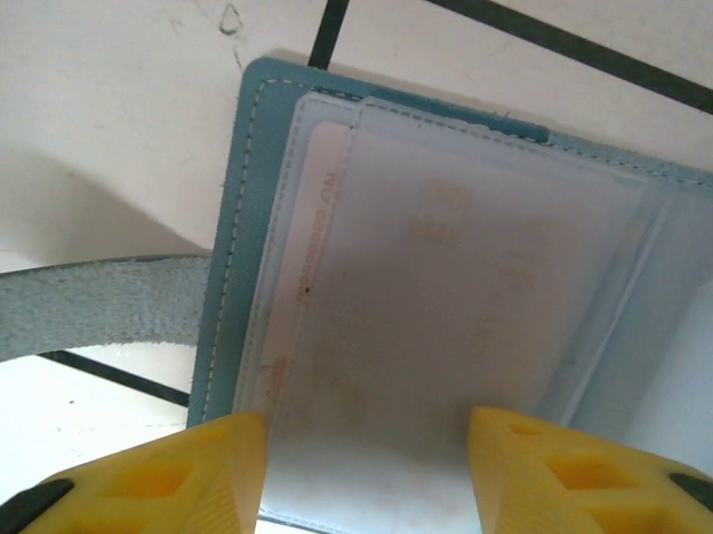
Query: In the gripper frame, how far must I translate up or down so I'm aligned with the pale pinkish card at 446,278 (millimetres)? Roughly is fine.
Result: up 32 millimetres
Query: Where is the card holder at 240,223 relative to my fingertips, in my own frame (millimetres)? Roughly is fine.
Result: left 26 millimetres, up 41 millimetres, forward 16 millimetres
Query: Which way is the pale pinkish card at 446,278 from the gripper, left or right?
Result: right
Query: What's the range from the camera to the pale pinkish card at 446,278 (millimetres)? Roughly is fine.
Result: 88 millimetres
